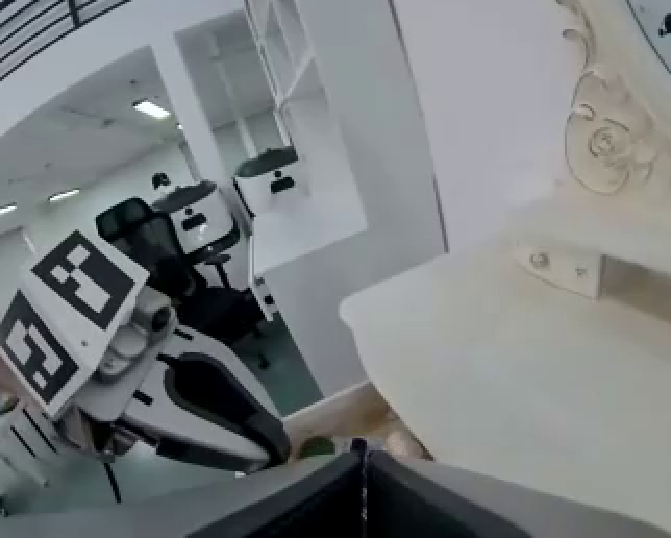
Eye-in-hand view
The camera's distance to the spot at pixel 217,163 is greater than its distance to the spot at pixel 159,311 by 2481 millimeters.
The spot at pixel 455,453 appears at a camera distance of 250 millimeters.
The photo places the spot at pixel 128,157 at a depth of 4683 millimeters.
